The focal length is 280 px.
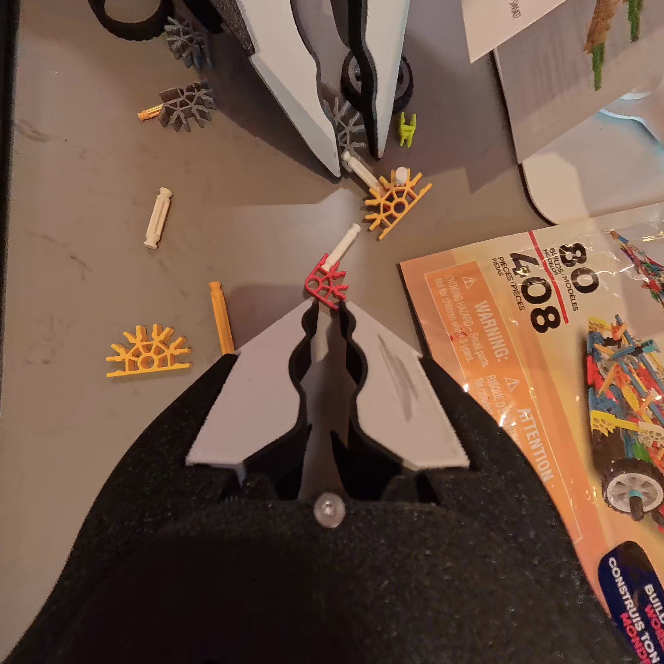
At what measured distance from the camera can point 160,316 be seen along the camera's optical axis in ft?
0.478

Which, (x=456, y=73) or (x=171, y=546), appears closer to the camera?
(x=171, y=546)

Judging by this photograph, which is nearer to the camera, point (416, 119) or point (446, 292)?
point (446, 292)

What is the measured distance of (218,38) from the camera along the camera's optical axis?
0.170 meters

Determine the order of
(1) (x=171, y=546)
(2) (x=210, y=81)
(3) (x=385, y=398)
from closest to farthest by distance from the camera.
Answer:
(1) (x=171, y=546)
(3) (x=385, y=398)
(2) (x=210, y=81)

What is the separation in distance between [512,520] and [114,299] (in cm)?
18.1

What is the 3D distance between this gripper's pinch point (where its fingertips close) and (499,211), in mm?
123

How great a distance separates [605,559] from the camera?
13.7cm

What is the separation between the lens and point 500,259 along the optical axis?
16.1 centimetres

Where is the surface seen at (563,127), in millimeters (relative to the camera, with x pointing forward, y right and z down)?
(140, 116, -103)

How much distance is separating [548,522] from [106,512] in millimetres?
85

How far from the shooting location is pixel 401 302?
16.0cm

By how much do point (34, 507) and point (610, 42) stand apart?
31.5 cm

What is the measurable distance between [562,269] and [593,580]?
0.523 ft

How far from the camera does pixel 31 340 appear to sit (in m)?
0.138

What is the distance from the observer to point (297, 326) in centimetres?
11.0

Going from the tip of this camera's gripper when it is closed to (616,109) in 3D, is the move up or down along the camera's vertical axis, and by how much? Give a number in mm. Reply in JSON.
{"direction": "up", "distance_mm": 132}

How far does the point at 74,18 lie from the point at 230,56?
90 mm

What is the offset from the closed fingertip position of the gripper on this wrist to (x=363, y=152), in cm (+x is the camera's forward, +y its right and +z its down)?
(1.8, 1.9, -9.5)

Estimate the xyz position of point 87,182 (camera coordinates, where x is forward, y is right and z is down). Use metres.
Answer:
(0.151, -0.132, -0.081)

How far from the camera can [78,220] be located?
5.81 inches

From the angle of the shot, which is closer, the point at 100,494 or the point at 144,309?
the point at 100,494

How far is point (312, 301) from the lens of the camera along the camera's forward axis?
0.129 m

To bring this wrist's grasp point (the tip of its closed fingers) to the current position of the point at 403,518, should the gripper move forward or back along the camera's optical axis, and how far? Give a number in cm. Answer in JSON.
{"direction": "back", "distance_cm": 10.2}

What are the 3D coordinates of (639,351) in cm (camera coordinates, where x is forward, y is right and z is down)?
(16.3, 18.0, 1.1)

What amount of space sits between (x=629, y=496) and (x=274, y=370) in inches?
7.82

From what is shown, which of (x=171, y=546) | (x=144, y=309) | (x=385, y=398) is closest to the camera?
(x=171, y=546)
